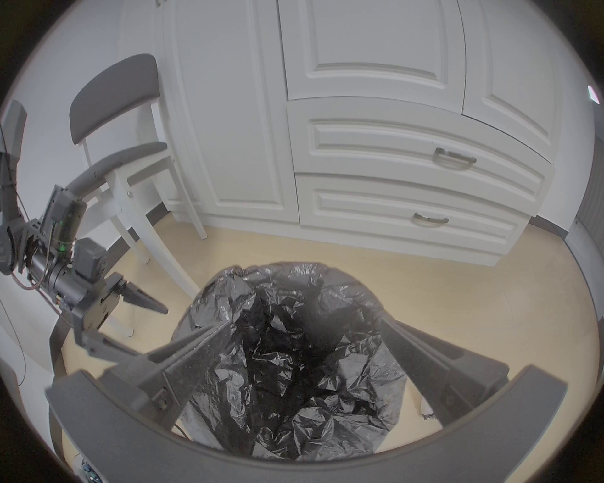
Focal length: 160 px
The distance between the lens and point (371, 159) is 34 centimetres.
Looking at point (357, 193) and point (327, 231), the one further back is point (327, 231).
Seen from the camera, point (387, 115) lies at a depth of 27 centimetres.
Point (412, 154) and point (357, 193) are 17 centimetres apart.
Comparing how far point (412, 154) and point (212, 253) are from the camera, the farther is point (212, 253).
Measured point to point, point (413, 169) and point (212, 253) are 72 centimetres apart.
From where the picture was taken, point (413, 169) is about 32 centimetres away.
